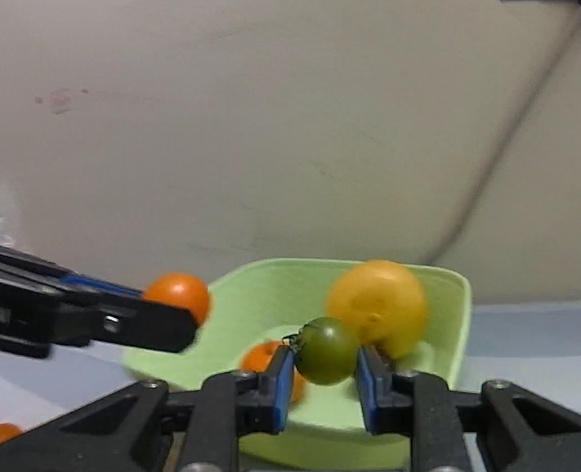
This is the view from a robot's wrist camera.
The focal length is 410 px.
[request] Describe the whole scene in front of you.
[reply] A light green bowl sits on a pale surface in front of a plain, light-coloured background, with a large yellow-orange round item and a smaller orange-red one in it. A small green round fruit is between black gripper fingers with blue pads in the foreground. Another dark gripper-like part reaches in from the left beside a small orange-red round item, and part of another orange item shows at the lower left edge.
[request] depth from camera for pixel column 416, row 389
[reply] about 0.09m
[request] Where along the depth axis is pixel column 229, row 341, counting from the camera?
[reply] about 0.27m
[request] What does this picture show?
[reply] It shows black gripper fingers with blue pads around a small green round fruit in front of a light green bowl containing orange and yellow round items.
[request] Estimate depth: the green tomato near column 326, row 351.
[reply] about 0.13m
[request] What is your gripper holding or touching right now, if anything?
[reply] It is holding a small, round green fruit that looks like a tomato.
